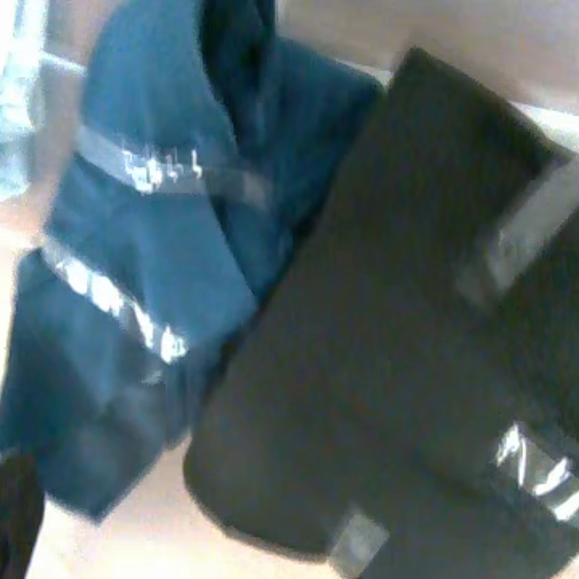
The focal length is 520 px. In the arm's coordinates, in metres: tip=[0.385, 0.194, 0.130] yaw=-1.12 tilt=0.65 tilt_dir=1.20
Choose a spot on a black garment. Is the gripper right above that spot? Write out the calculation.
Black garment: pixel (383, 380)
Spot straight below the gripper: (407, 403)
Offset right in the image ≈ -0.008 m
Offset up in the image ≈ 0.007 m
Image right, in the arm's axes = (cos(yaw), sin(yaw)) = (cos(-1.12), sin(-1.12)) = (0.436, -0.900)
Image up, in the arm's axes = (-sin(yaw), cos(yaw)) = (0.900, 0.436)
Move = offset right × image right + offset up × image up = -0.008 × (0.436, -0.900) + 0.007 × (0.900, 0.436) = (0.003, 0.010) m
Target = tip + move = (0.385, 0.194) + (0.003, 0.010) = (0.388, 0.204) m
Distance to move = √(0.003² + 0.010²) = 0.010 m
Lined up (within 0.02 m)? 0.010 < 0.02, so yes
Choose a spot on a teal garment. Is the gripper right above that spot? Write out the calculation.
Teal garment: pixel (205, 87)
Spot straight below the gripper: (407, 403)
Offset right in the image ≈ -0.061 m
Offset up in the image ≈ 0.104 m
Image right, in the arm's axes = (cos(yaw), sin(yaw)) = (cos(-1.12), sin(-1.12)) = (0.436, -0.900)
Image up, in the arm's axes = (-sin(yaw), cos(yaw)) = (0.900, 0.436)
Move = offset right × image right + offset up × image up = -0.061 × (0.436, -0.900) + 0.104 × (0.900, 0.436) = (0.067, 0.100) m
Target = tip + move = (0.385, 0.194) + (0.067, 0.100) = (0.452, 0.294) m
Distance to move = √(0.067² + 0.100²) = 0.120 m
Lined up (within 0.02 m)? 0.120 ≥ 0.02, so no
